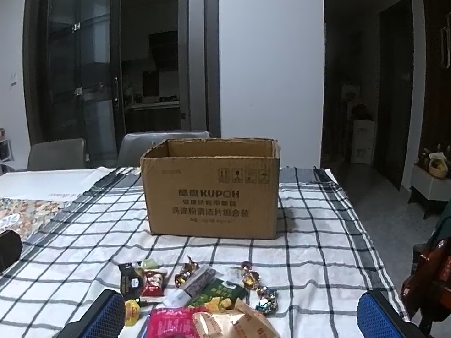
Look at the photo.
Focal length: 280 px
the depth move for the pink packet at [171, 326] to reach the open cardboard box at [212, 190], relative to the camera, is farther
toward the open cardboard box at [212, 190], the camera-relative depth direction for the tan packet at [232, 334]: farther
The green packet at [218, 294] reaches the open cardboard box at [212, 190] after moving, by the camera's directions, 2 centimetres to the left, 14 centimetres up and 11 centimetres forward.
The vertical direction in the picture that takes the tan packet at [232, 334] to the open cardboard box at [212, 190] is up.
